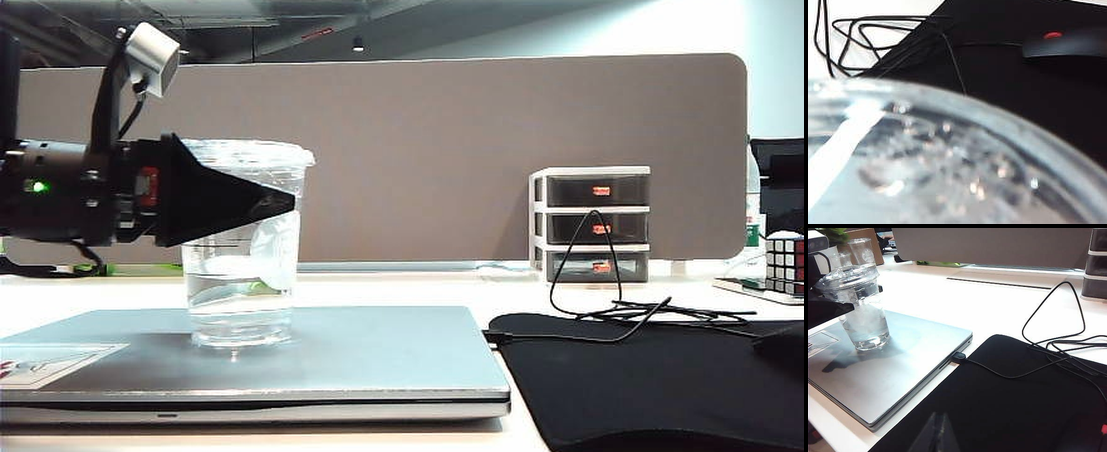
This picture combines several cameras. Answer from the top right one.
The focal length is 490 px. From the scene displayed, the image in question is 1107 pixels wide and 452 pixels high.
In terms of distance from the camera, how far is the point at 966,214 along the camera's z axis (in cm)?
27.5

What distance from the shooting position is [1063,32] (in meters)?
0.433

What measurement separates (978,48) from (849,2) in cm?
17.7

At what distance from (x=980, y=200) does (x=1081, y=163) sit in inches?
2.79

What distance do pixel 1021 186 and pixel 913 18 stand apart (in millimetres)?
252

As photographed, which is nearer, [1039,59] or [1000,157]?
[1000,157]

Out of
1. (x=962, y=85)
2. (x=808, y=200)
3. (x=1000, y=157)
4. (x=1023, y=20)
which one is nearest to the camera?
(x=808, y=200)

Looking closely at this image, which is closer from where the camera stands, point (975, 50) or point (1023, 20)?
point (975, 50)

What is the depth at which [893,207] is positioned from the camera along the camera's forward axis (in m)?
0.274

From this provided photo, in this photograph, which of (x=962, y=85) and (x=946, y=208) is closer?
(x=946, y=208)

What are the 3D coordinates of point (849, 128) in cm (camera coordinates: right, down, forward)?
(-7.6, 1.2, 34.2)

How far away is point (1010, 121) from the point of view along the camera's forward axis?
0.345 metres

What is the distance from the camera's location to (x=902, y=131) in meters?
0.344

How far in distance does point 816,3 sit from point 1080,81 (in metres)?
0.295

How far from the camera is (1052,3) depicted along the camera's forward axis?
560 millimetres

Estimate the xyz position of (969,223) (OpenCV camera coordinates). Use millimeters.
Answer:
(6, 59, 269)

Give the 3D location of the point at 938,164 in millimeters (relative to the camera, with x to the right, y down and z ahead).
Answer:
(-12, 33, 313)

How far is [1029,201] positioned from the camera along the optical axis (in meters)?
0.290

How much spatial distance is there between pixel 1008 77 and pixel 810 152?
171 millimetres

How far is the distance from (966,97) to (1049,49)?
9.7cm

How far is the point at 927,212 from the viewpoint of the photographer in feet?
0.894

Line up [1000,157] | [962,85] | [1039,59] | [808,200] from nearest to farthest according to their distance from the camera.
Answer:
[808,200]
[1000,157]
[962,85]
[1039,59]

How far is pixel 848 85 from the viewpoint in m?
0.376
